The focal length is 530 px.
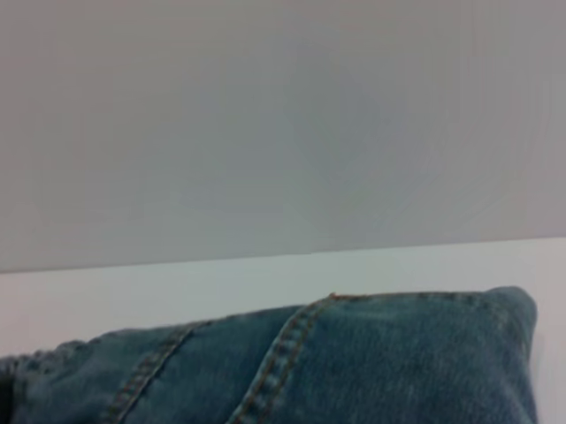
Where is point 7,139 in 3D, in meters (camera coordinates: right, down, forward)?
(-0.233, -0.062, 0.447)

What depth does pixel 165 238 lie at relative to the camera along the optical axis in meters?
0.454

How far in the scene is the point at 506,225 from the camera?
36.5 centimetres

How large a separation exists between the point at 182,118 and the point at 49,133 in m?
0.119

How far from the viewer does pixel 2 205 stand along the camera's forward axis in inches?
19.10

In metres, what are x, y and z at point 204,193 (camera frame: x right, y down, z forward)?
(-0.067, -0.015, 0.422)

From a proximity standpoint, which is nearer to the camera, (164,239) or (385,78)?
(385,78)

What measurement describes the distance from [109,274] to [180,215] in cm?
9.3

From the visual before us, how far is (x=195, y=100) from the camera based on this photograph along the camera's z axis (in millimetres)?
390

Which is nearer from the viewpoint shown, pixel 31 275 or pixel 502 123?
pixel 502 123

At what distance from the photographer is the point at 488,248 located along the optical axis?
1.220 ft

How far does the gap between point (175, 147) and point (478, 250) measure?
0.234 metres

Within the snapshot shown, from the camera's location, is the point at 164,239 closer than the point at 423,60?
No

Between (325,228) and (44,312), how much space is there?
8.99 inches

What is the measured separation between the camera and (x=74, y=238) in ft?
1.582

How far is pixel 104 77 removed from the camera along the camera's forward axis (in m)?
0.400

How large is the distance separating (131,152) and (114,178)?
0.032 meters

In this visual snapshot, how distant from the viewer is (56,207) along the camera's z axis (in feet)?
1.540

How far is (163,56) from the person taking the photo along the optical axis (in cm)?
38.2

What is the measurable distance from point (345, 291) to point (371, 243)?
5.9 centimetres

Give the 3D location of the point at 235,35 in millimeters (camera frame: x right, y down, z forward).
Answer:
(-36, -120, 362)
